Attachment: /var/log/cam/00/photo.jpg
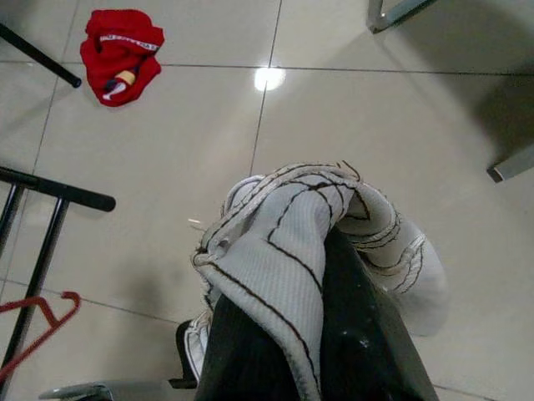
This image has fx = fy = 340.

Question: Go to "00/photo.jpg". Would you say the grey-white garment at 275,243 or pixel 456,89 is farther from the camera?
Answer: pixel 456,89

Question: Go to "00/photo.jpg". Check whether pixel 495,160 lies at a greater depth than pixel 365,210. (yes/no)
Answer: yes

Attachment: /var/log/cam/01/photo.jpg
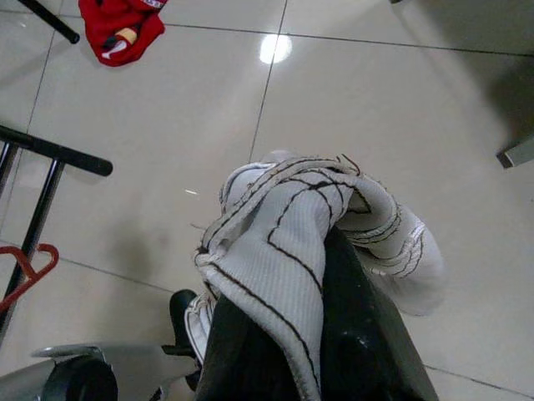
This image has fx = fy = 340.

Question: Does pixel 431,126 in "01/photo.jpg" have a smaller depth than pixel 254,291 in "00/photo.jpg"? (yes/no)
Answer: no

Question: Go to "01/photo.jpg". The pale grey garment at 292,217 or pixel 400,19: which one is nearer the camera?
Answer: the pale grey garment at 292,217

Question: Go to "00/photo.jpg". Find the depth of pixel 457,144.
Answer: 60.8 centimetres

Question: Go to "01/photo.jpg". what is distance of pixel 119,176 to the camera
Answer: 71.3 centimetres

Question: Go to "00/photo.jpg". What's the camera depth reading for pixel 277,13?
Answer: 72.8 centimetres

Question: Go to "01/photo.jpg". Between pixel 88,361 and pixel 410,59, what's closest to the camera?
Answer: pixel 88,361

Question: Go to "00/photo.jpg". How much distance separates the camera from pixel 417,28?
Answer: 65.2 centimetres

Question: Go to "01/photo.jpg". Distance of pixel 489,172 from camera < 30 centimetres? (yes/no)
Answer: no

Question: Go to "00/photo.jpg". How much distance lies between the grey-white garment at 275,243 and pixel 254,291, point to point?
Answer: 0.9 centimetres

